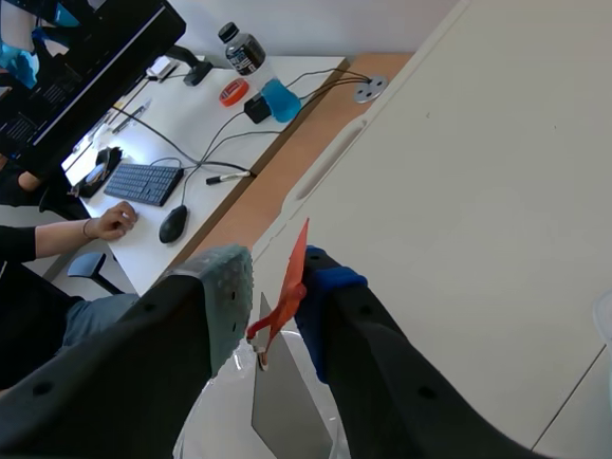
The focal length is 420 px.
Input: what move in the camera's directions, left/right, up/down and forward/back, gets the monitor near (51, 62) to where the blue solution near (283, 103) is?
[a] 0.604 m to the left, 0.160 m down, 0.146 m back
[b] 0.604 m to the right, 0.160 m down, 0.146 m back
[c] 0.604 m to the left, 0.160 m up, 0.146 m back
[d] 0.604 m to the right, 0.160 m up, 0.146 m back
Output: b
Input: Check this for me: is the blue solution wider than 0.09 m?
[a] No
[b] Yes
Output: a
